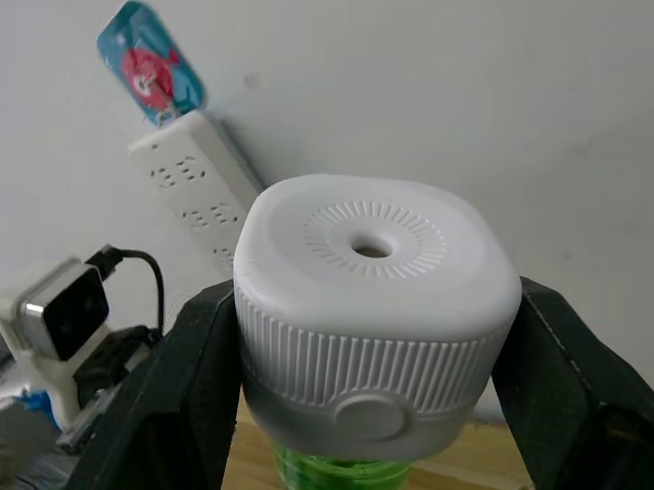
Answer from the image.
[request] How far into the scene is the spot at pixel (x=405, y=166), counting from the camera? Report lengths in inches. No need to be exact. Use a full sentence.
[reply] Looking through the camera, the spot at pixel (x=405, y=166) is about 11 in away.
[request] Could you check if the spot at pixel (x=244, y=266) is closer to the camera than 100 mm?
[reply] yes
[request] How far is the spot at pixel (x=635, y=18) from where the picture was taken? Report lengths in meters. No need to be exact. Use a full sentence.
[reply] The estimated depth of the spot at pixel (x=635, y=18) from the camera is 0.19 m.
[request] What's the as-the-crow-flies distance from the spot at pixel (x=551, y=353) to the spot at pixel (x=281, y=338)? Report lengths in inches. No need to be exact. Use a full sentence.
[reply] The distance of the spot at pixel (x=551, y=353) from the spot at pixel (x=281, y=338) is about 2 in.
